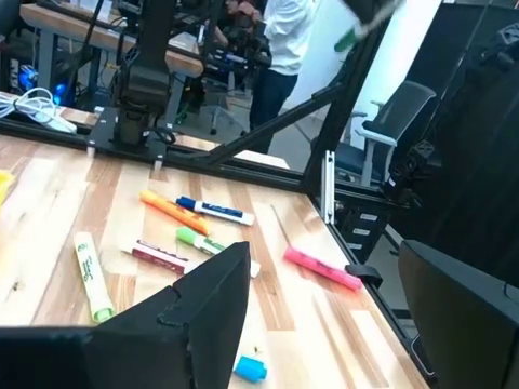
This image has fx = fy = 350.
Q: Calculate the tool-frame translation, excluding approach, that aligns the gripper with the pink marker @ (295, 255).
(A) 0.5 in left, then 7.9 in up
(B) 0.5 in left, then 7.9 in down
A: B
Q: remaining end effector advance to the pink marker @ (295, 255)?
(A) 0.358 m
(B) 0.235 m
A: A
